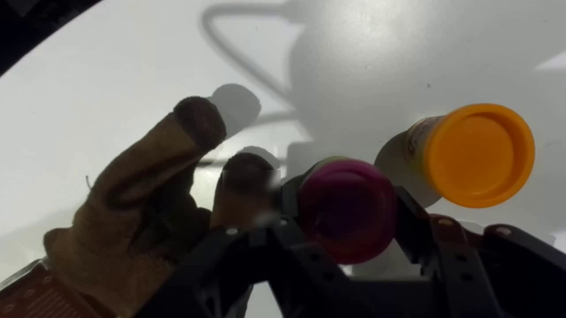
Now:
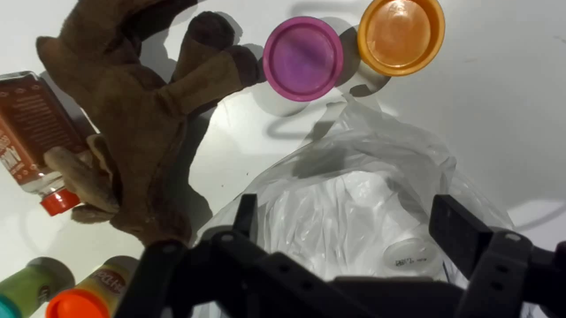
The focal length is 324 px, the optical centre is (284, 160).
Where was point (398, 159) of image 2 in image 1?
hidden
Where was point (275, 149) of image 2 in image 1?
hidden
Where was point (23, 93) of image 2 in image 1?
[33, 295]
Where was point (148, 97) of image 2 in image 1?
hidden
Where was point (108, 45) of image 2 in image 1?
[133, 234]
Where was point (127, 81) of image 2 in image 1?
[162, 271]
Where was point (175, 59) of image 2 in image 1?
[203, 207]
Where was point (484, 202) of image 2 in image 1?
out of view
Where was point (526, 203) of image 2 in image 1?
out of view
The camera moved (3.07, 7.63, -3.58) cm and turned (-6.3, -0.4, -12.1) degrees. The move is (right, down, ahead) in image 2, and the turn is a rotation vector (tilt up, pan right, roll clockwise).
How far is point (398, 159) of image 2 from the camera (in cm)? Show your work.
In image 1: hidden, so can't triangulate
Depth by eye ≈ 21.8 cm
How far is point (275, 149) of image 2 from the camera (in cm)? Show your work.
In image 1: hidden, so can't triangulate
Depth by eye ≈ 27.4 cm
